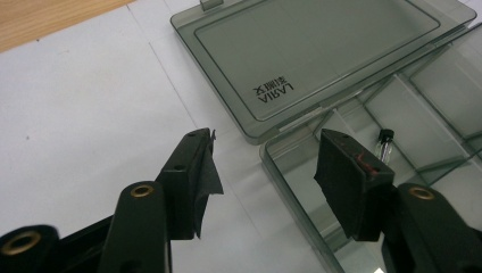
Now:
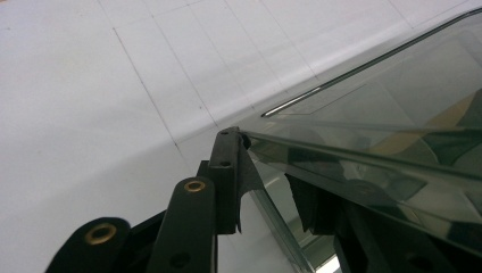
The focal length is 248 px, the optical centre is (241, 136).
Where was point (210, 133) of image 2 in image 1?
[236, 131]
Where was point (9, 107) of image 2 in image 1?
[70, 115]
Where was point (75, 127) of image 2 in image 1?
[120, 130]
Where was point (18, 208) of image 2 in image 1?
[79, 198]
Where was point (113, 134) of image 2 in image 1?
[151, 135]
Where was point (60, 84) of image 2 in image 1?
[108, 94]
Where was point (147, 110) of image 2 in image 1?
[179, 113]
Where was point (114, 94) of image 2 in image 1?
[151, 101]
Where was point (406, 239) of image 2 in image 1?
on the gripper
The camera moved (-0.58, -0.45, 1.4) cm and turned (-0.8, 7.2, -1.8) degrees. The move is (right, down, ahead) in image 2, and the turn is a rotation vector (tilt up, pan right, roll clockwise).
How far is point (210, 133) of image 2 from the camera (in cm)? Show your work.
Same point in image 1: (236, 131)
Lens distortion: small
Corrected for the turn = (236, 131) rotated by (0.8, -7.2, 1.8) degrees = (205, 127)
Parallax in y = 127 - 133 = -6 px, too small to triangulate
Depth by eye ~ 16.9 cm
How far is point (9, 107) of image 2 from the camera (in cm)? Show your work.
Same point in image 1: (70, 115)
Lens distortion: small
Corrected for the turn = (70, 115) rotated by (0.8, -7.2, 1.8) degrees = (20, 103)
Parallax in x = 20 - 9 = 11 px
Pixels from centre = 20 - 241 = -221 px
Depth = (focal length * move right - pixels from centre * move ahead) / parallax = (248 * (-0.58) - (-221) * 1.4) / 11 = (-143.84 - (-309.4)) / 11 = 165.56 / 11 = 15.1 cm
